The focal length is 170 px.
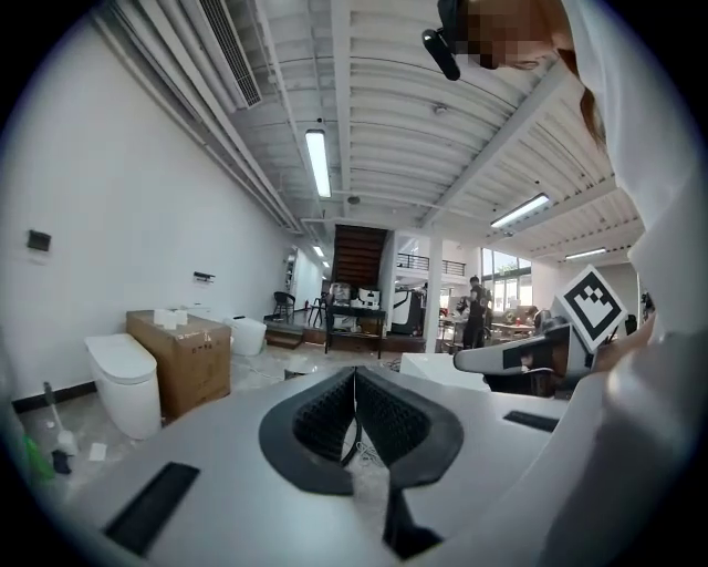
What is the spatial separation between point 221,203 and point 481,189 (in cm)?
387.5

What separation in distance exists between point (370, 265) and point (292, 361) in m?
3.403

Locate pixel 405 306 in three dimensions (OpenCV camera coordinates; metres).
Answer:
(1.221, 0.499, 3.732)

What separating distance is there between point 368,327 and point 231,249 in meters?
2.837

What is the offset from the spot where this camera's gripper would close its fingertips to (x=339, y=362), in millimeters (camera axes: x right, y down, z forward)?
(-217, 1148, 2307)

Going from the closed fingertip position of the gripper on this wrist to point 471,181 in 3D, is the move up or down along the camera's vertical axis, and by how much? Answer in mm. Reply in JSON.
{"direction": "up", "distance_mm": 1449}

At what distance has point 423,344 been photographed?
127.50 inches

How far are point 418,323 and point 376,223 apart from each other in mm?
2470

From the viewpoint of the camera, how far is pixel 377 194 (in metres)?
2.576

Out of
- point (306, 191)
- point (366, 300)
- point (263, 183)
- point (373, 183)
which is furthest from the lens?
point (366, 300)

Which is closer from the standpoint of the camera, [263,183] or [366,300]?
[263,183]

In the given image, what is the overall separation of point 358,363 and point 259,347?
5.084 feet

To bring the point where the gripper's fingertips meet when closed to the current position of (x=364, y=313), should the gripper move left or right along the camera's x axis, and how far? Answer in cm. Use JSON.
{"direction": "right", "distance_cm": 19.4}

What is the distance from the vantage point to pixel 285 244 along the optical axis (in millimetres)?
4282

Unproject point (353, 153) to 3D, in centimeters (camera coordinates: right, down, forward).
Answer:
(1.1, -176.4, 189.4)

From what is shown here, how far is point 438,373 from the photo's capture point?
95.9 centimetres

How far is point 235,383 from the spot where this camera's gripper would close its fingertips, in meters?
1.952

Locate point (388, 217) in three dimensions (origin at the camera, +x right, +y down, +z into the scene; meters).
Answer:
(0.785, -1.458, 3.421)

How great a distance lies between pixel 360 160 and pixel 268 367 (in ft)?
9.983

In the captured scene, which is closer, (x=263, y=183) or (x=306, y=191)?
(x=263, y=183)

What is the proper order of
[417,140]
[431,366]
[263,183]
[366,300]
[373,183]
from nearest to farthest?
[431,366], [417,140], [263,183], [373,183], [366,300]

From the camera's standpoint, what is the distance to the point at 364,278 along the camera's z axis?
194.83 inches

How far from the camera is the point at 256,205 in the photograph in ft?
8.611

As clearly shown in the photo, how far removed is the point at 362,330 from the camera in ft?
10.699

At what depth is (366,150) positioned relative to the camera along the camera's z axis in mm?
1803

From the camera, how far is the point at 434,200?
2670mm

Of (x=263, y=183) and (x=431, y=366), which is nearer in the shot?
(x=431, y=366)
